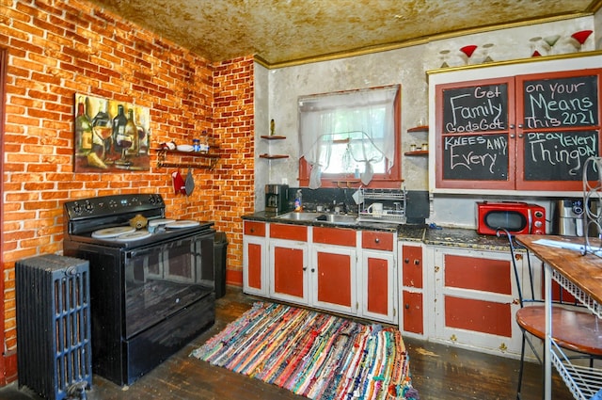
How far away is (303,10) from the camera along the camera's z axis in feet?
8.31

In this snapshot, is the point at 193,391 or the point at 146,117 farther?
the point at 146,117

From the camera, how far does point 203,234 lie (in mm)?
2516

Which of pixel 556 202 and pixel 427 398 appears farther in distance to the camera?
pixel 556 202

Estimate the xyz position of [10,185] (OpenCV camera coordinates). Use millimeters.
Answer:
(-1909, -93, 1920)

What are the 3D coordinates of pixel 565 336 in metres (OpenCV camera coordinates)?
(1.26, 0.65, 1.39)

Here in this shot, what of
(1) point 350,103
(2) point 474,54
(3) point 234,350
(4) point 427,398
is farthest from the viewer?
(1) point 350,103

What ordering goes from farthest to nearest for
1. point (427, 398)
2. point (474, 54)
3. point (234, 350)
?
point (474, 54) → point (234, 350) → point (427, 398)

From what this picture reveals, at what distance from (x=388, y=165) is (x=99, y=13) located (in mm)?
3004

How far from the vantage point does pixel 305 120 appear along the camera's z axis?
357 cm

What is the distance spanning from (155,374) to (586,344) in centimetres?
247

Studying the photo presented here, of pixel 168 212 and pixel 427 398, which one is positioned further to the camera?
pixel 168 212

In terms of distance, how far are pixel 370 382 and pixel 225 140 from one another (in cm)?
300

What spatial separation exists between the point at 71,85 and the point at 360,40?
268 cm

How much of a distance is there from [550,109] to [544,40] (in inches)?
31.6

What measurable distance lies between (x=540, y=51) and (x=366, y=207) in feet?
6.92

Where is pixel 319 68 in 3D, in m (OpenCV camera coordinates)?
(0.22, -1.59, 3.53)

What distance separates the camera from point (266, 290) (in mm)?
3170

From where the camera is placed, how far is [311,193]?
360cm

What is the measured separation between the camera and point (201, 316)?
2.50 metres

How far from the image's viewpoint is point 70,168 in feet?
7.46

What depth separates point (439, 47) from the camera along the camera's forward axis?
293cm

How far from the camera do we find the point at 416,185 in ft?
10.2
